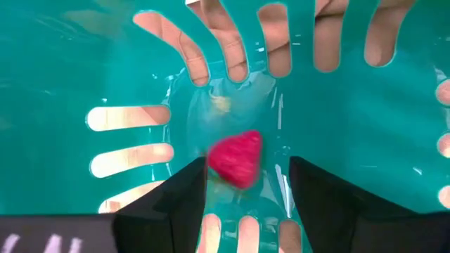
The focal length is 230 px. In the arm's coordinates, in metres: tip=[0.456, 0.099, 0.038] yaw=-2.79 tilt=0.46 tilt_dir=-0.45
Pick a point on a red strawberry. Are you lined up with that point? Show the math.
Red strawberry: pixel (233, 159)
Where the gripper would land: (263, 156)
Gap right in the image ≈ -0.016 m
Gap up in the image ≈ -0.002 m
Image right, in the arm's axes = (cos(yaw), sin(yaw)) = (cos(-2.79), sin(-2.79)) = (-0.939, -0.344)
Image up, in the arm's axes = (-sin(yaw), cos(yaw)) = (0.344, -0.939)
Move = gap right × image right + gap up × image up = -0.016 × (-0.939, -0.344) + (-0.002) × (0.344, -0.939) = (0.014, 0.007) m
Goal = tip + move = (0.456, 0.099) + (0.014, 0.007) = (0.470, 0.106) m
Length of the move = √(0.014² + 0.007²) = 0.016 m
Lined up (within 0.02 m)? 0.016 < 0.02, so yes
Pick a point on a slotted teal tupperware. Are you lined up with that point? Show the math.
Slotted teal tupperware: pixel (356, 118)
Where the gripper would land: (263, 156)
Gap right in the image ≈ 0.051 m
Gap up in the image ≈ 0.023 m
Image right, in the arm's axes = (cos(yaw), sin(yaw)) = (cos(-2.79), sin(-2.79)) = (-0.939, -0.344)
Image up, in the arm's axes = (-sin(yaw), cos(yaw)) = (0.344, -0.939)
Move = gap right × image right + gap up × image up = 0.051 × (-0.939, -0.344) + 0.023 × (0.344, -0.939) = (-0.040, -0.039) m
Goal = tip + move = (0.456, 0.099) + (-0.040, -0.039) = (0.416, 0.060) m
Length of the move = √((-0.040)² + (-0.039)²) = 0.056 m
Lined up (within 0.02 m)? 0.056 ≥ 0.02, so no
